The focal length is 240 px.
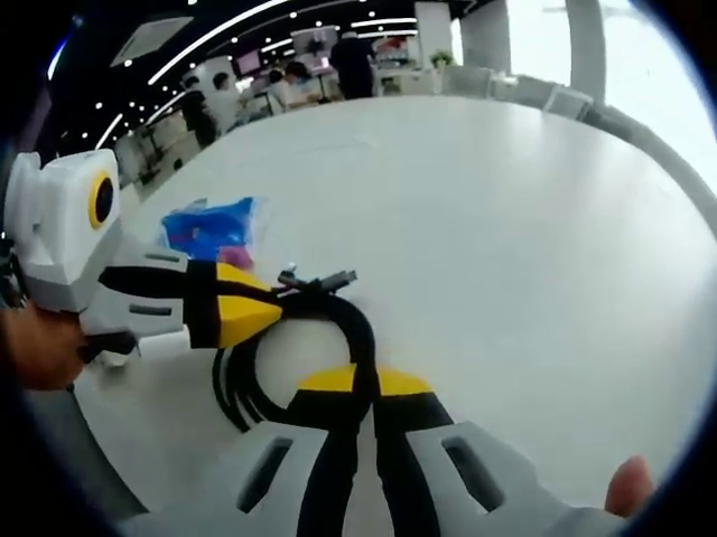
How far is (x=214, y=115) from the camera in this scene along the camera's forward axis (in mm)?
2095

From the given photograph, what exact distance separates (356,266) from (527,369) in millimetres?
145

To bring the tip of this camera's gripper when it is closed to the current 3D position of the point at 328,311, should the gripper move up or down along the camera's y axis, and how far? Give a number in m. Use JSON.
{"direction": "up", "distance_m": 0.022}

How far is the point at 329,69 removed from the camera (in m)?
2.389

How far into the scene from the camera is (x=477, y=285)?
6.18 inches

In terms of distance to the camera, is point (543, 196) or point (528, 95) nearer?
point (543, 196)

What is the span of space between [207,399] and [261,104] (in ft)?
12.780

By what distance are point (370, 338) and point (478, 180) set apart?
23.3 centimetres

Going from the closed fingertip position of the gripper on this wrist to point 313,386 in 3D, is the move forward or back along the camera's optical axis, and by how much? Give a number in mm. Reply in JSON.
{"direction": "back", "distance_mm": 45}

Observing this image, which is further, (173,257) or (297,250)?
(297,250)

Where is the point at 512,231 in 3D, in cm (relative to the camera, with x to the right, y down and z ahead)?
(13.9, -3.1, 18.8)

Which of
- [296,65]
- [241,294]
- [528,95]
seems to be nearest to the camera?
[241,294]

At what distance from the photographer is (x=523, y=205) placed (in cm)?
21.2

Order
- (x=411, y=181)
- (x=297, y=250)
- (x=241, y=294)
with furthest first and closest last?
1. (x=411, y=181)
2. (x=297, y=250)
3. (x=241, y=294)

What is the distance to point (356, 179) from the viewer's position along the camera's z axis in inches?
11.32

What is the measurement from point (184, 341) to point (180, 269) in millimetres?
55

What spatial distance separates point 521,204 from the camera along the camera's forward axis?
8.41 inches

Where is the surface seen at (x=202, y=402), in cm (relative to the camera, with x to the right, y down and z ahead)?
(-11.5, 9.9, 11.9)

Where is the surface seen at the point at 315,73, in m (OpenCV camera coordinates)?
(-0.632, -2.536, 2.357)

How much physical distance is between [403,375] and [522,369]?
82mm

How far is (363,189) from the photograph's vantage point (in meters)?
0.268

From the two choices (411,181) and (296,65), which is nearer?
(411,181)

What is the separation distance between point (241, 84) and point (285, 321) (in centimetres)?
392.1

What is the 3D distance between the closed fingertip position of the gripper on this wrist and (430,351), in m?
0.030

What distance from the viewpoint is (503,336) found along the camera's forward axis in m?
0.127

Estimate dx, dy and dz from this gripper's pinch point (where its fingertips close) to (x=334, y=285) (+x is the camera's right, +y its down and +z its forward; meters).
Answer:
(-0.031, -0.040, 0.035)

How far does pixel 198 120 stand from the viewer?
2.289 metres
